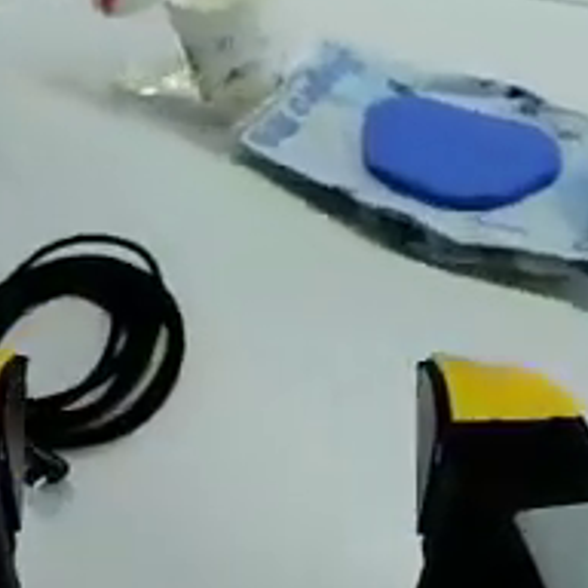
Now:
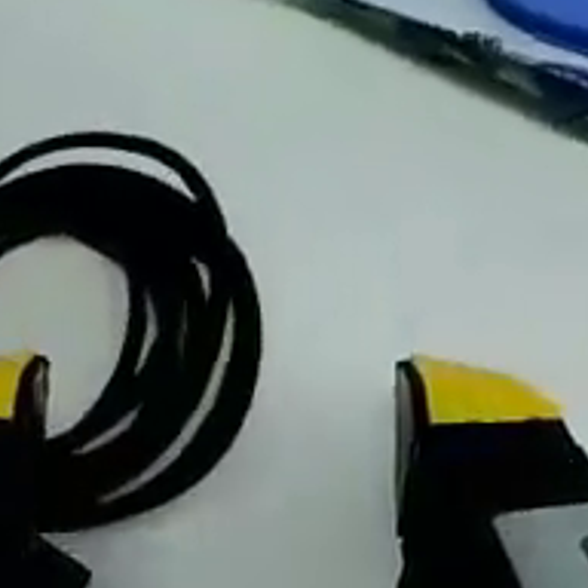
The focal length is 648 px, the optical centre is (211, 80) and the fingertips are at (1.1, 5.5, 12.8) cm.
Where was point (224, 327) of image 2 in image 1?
[158, 337]
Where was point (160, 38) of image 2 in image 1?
[150, 178]
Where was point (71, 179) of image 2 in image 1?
[81, 262]
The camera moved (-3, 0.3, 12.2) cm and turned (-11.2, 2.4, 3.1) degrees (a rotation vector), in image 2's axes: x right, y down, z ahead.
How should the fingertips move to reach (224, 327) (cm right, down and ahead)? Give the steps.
Same point in image 1: (158, 337)
Lens distortion: too large to triangulate
Depth by eye ≈ 14.6 cm
Right of the camera ≈ 0.3 cm
Down from the camera ≈ 5.9 cm
Offset = (right, down, depth) − fingertips = (0.3, 5.9, 14.6) − (1.1, 5.5, 12.8) = (-0.8, 0.4, 1.8) cm
Between the fingers? no
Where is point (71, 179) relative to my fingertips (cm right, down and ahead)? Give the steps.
Same point in image 1: (81, 262)
Lens distortion: too large to triangulate
Depth by eye ≈ 18.7 cm
Right of the camera = (x − centre x) × depth ÷ focal length = (71 − 211) × 18.7 ÷ 648 = -4.0 cm
Down from the camera = (y − centre y) × depth ÷ focal length = (179 − 80) × 18.7 ÷ 648 = 2.9 cm
Offset = (right, down, depth) − fingertips = (-4.0, 2.9, 18.7) − (1.1, 5.5, 12.8) = (-5.1, -2.6, 5.9) cm
Between the fingers? no
